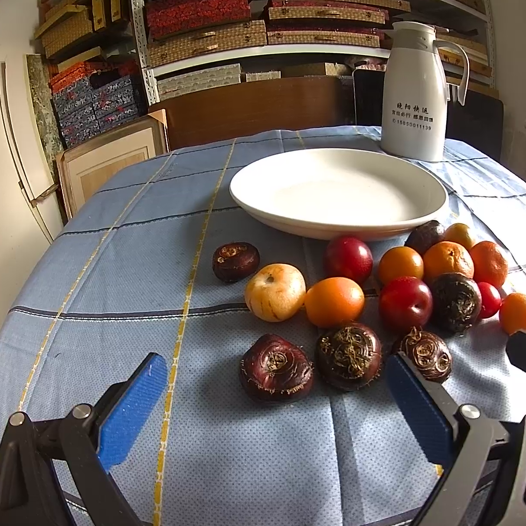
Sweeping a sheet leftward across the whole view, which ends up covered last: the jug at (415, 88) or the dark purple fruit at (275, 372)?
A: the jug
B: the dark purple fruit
B

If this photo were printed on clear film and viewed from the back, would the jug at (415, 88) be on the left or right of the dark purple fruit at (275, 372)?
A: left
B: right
A

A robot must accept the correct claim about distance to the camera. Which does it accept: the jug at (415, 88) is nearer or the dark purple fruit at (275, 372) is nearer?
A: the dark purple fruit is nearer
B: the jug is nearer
A

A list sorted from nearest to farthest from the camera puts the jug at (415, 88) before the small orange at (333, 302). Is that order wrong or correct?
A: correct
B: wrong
B

